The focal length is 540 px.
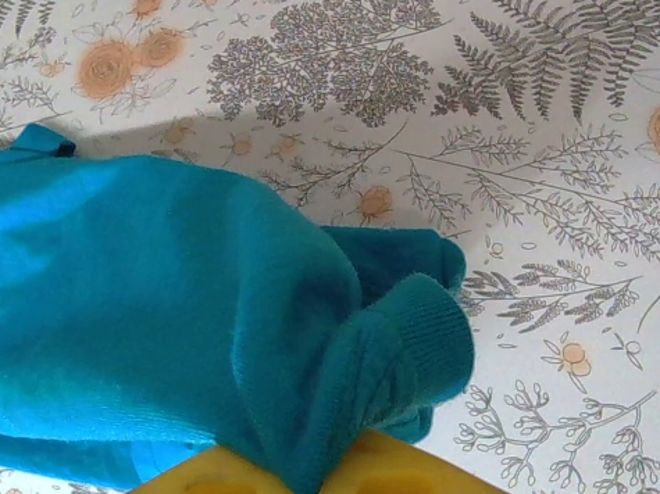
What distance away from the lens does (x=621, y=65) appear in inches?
12.50

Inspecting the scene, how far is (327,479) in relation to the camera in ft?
0.235

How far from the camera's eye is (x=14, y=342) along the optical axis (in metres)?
0.285

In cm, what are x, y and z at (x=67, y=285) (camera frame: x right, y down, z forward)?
(-14.3, 2.1, 28.6)

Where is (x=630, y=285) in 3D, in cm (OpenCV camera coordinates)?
(15.8, 2.0, 29.4)

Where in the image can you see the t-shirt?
(131, 287)

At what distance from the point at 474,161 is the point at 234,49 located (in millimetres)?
173

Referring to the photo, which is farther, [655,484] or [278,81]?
[278,81]

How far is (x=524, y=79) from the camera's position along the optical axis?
324 mm

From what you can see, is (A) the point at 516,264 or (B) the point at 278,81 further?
(B) the point at 278,81

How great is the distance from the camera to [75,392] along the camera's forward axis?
239 millimetres

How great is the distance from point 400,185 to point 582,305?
118 millimetres

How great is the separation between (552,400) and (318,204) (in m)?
0.166

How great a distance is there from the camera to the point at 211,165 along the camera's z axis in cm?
34.3

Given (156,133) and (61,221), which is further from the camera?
(156,133)

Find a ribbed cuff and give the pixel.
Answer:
[421,329]

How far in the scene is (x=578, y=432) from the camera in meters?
0.283

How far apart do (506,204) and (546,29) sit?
111 mm

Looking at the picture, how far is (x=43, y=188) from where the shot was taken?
1.007ft
